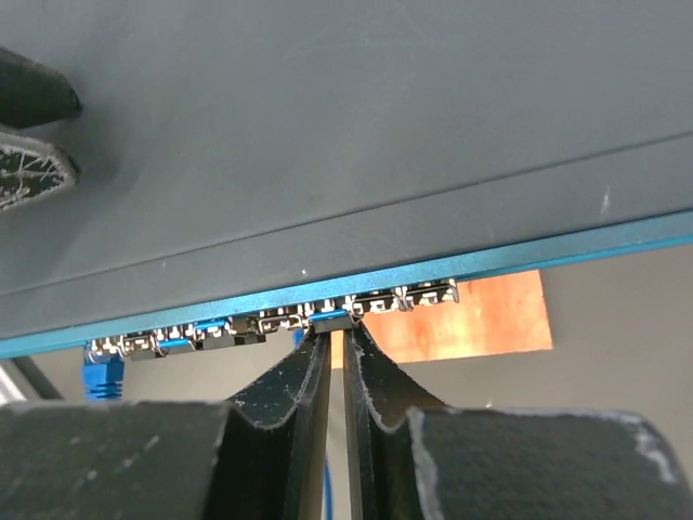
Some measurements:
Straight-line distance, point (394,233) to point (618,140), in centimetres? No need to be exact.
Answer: 5 cm
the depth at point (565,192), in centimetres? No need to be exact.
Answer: 9 cm
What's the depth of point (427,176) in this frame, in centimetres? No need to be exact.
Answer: 11 cm
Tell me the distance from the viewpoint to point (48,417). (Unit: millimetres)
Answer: 33 mm
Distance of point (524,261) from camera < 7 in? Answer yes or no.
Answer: yes
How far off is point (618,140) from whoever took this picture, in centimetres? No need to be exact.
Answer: 9 cm
